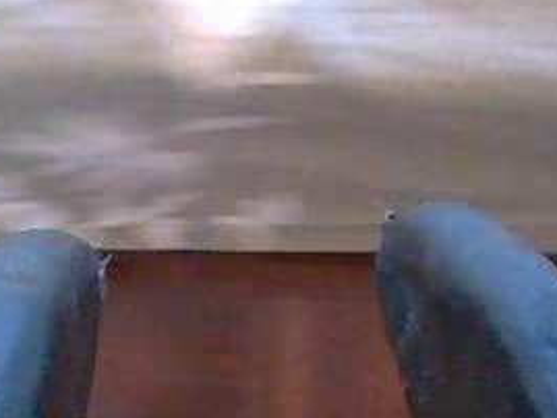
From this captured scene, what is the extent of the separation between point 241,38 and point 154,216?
0.460 ft

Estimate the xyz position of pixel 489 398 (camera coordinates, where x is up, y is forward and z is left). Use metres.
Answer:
(-0.016, 0.070, -0.018)

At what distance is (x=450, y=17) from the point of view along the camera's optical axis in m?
0.297

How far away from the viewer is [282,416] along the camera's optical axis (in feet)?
2.229

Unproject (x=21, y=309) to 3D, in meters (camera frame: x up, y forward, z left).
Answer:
(-0.009, 0.071, 0.023)

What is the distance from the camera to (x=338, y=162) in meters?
0.360

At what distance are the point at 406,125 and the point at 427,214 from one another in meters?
0.242

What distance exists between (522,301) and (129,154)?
0.293 metres

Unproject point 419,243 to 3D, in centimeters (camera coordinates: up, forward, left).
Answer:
(-0.4, 8.9, -1.5)

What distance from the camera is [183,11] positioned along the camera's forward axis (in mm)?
290

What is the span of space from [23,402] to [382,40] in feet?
0.839

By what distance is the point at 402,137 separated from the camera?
339mm

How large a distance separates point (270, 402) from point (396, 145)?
0.387m

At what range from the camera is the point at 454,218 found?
90 millimetres

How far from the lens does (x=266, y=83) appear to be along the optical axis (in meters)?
0.306

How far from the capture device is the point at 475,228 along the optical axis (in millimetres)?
86

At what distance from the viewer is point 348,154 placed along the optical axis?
0.352 m
